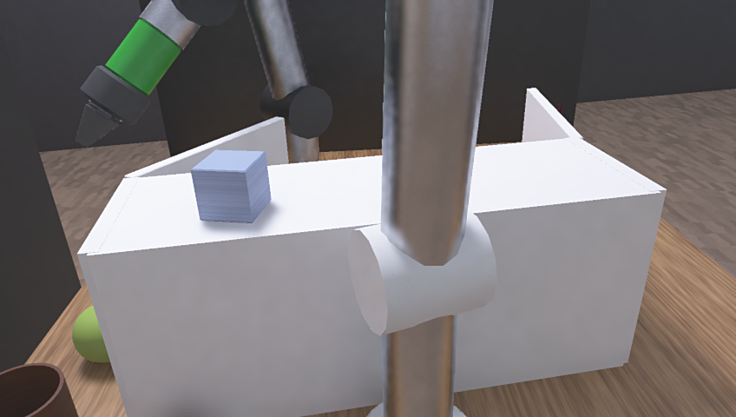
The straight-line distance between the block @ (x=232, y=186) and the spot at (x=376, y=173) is 6.3 inches.
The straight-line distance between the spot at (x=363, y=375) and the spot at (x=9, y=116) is 38.4 inches.
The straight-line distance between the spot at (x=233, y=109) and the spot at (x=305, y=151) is 14.0 inches.
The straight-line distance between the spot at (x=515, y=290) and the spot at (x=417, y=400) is 6.1 inches.
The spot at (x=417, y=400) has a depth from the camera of 15.8 inches.
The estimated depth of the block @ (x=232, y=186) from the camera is 17.4 inches.
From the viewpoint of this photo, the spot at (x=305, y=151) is 34.2 inches away.
